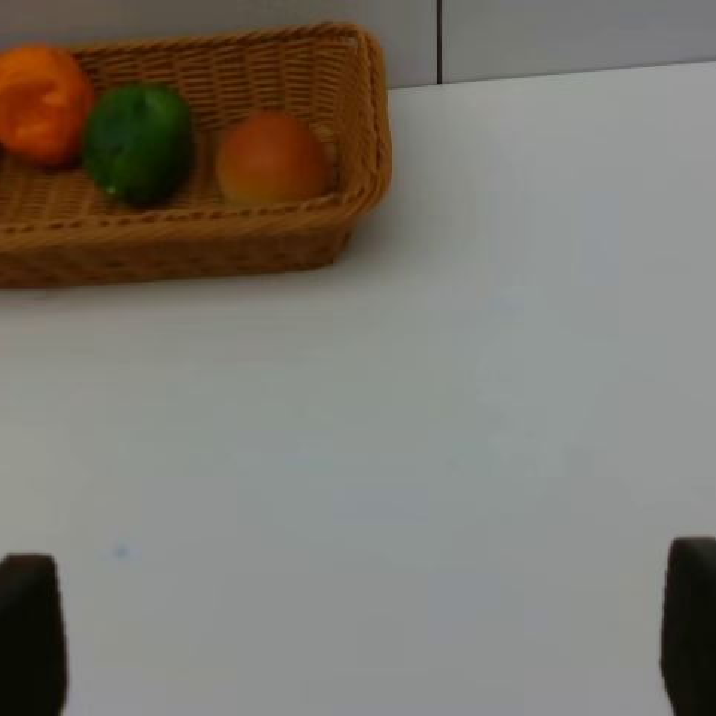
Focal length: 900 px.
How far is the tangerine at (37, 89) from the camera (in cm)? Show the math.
Physical span ~ 6.9 cm
Endpoints: (17, 153), (51, 48)
Apparent span = sqrt((51 - 17)**2 + (153 - 48)**2) = 110 px
Distance = focal length * physical span / apparent span = 900 * 6.9 / 110 = 56.5 cm
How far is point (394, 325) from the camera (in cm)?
50.0
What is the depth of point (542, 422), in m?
0.447
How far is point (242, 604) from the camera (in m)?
0.401
